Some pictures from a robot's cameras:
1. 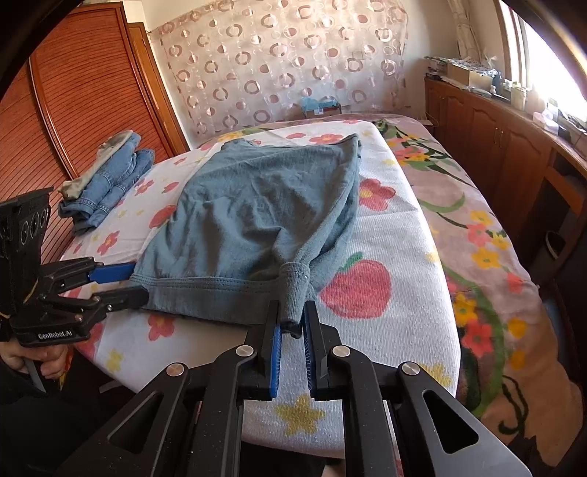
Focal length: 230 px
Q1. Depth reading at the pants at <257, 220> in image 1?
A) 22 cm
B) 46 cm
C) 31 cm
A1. A)

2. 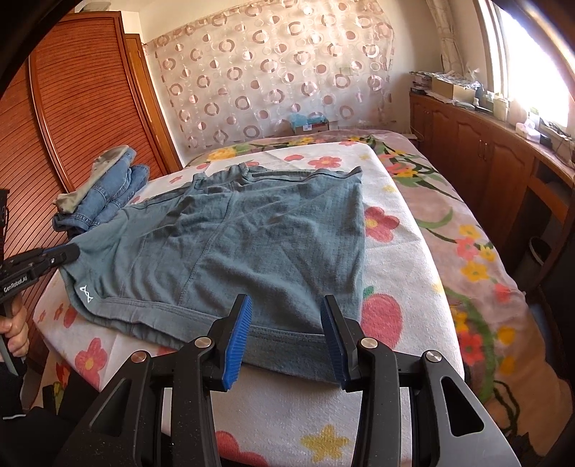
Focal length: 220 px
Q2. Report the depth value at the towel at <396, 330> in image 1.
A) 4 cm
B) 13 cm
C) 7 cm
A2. B)

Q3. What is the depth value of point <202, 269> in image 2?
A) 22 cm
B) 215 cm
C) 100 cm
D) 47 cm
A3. A)

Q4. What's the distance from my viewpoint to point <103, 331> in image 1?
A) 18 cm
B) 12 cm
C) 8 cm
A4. A)

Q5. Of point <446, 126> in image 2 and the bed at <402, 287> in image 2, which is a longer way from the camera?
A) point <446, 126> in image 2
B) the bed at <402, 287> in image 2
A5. A)

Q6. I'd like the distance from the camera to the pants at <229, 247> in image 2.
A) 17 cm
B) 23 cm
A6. B)

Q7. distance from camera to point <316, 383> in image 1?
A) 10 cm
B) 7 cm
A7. B)

